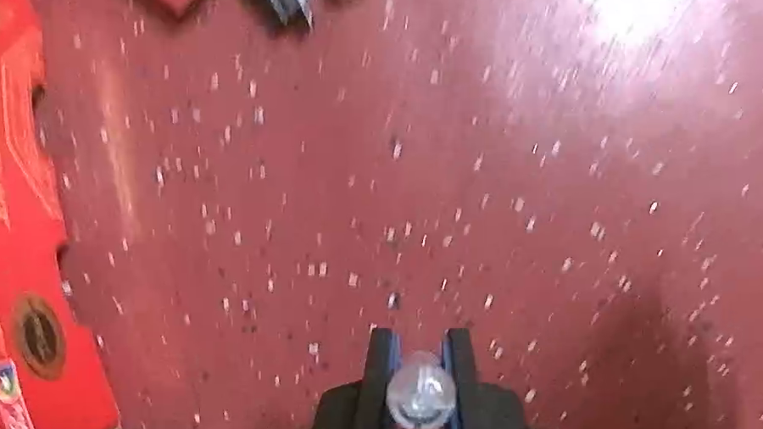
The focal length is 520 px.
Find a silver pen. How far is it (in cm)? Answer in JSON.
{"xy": [422, 393], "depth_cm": 8.3}
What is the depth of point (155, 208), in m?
0.255
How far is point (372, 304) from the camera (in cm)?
26.2
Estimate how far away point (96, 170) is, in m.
0.252
